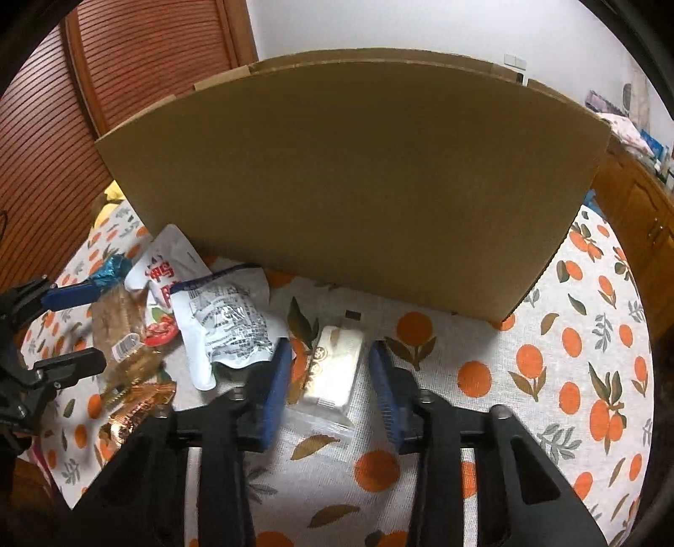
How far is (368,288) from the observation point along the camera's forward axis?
14.8 centimetres

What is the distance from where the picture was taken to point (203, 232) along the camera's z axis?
16.6 centimetres

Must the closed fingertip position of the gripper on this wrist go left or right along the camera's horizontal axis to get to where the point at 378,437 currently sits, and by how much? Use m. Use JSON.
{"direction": "right", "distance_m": 0.021}

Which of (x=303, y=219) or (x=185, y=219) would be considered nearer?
(x=303, y=219)

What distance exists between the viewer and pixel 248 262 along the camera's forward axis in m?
0.176

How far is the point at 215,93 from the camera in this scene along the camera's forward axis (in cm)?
7.3

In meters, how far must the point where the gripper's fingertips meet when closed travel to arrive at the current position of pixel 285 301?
0.046

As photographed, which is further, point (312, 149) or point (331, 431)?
point (331, 431)

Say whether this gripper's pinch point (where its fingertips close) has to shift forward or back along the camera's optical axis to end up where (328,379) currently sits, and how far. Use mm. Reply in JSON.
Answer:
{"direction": "back", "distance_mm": 18}

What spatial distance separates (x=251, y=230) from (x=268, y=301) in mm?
45

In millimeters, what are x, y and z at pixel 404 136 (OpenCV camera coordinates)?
(23, -44, 70)

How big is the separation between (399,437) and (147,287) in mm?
185

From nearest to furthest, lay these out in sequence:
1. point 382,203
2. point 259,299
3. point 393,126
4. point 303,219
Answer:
1. point 393,126
2. point 382,203
3. point 303,219
4. point 259,299

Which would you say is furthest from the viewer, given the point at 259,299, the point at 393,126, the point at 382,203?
the point at 259,299

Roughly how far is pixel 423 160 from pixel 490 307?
90 mm

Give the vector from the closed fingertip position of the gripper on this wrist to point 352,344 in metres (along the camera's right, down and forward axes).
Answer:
(0.010, -0.005, -0.007)

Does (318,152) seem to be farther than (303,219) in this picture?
No

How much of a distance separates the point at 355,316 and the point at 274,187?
0.082 m

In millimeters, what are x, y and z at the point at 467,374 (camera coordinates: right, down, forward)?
(71, 50, 114)

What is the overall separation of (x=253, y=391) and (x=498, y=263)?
110 millimetres

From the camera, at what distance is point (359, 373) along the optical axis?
4.89 inches

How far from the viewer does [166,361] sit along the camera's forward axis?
0.451 feet

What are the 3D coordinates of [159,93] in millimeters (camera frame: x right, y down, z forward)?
(-593, -646, 577)

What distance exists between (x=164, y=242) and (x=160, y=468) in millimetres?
169

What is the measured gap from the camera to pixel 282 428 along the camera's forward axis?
11.0 cm

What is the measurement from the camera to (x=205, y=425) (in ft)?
0.199

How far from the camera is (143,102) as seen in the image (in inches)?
21.04
